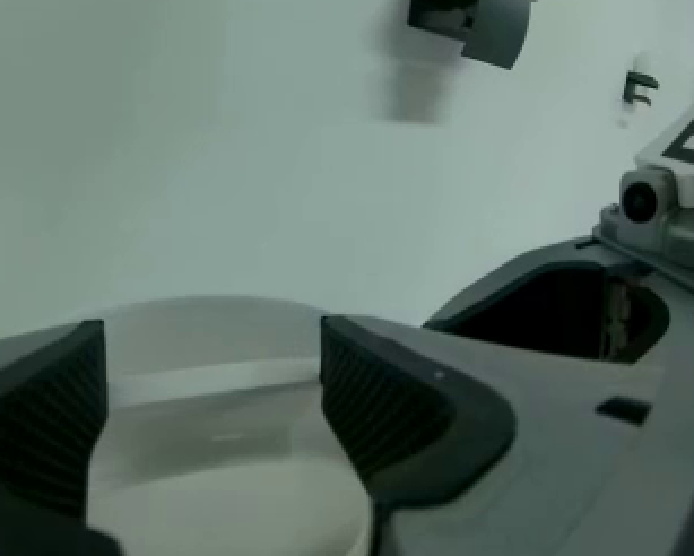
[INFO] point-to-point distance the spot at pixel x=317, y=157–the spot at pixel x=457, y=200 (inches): 13.5
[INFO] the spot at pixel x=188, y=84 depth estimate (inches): 11.9
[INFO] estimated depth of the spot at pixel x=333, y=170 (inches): 18.9
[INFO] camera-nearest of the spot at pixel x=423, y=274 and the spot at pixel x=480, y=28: spot at pixel x=480, y=28
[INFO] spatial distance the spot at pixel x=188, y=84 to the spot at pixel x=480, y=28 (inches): 14.7
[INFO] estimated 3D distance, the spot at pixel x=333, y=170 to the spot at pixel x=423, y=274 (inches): 14.0
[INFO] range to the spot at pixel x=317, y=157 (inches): 17.8
